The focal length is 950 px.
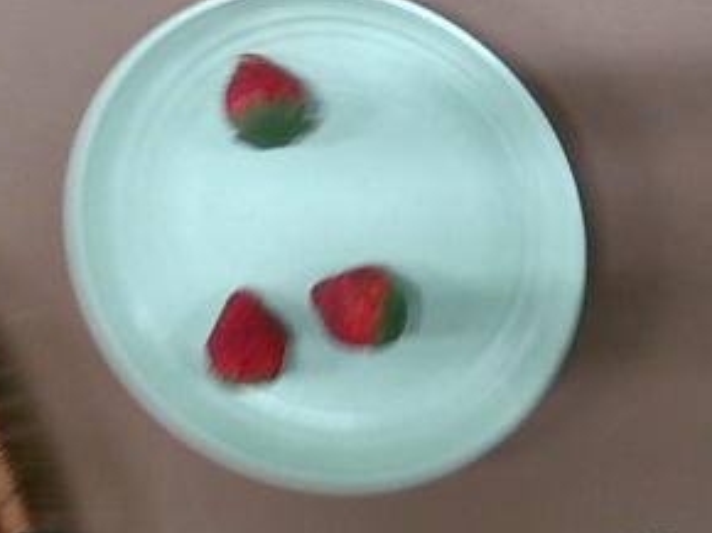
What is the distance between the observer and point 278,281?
1.263ft

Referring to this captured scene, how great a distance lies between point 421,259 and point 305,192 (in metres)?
0.05

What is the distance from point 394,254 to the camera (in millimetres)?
370

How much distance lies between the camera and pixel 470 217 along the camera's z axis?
0.36m

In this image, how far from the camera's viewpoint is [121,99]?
35.6 cm

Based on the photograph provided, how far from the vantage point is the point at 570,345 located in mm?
371

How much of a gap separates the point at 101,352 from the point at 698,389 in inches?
9.81

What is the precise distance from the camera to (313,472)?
39.0 centimetres

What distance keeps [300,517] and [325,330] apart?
0.09 meters

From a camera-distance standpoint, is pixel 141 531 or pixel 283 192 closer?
pixel 283 192

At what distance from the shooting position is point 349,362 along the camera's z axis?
1.275 feet

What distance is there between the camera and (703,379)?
363mm

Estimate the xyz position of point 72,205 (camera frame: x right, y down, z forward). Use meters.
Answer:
(-0.108, -0.024, 0.368)

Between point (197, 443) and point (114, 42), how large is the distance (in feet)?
0.58

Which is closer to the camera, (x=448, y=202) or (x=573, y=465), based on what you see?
(x=448, y=202)

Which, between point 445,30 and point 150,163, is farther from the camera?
point 150,163

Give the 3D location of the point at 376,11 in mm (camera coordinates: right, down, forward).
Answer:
(8, -91, 332)

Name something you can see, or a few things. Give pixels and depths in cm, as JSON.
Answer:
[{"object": "pale green plate", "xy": [440, 126], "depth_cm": 34.9}]
